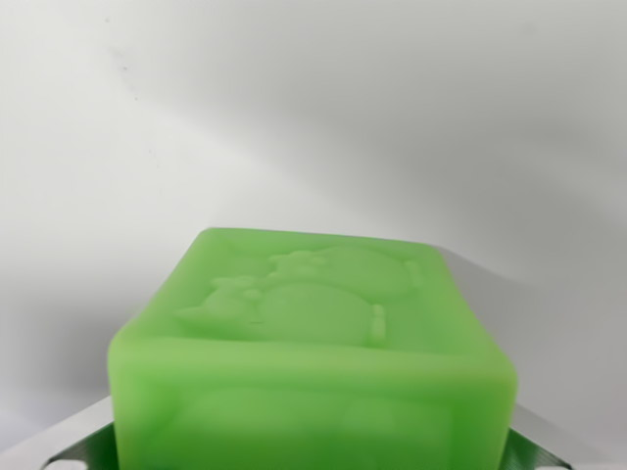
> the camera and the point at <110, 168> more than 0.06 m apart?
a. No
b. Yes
b.
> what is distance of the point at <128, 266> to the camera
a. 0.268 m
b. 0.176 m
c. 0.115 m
c.
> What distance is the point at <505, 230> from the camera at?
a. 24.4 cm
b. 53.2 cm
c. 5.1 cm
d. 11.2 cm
d.
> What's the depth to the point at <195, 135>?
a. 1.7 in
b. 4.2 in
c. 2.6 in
b.
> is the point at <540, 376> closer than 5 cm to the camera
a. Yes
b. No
b.
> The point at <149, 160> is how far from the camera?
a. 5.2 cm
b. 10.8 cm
b.
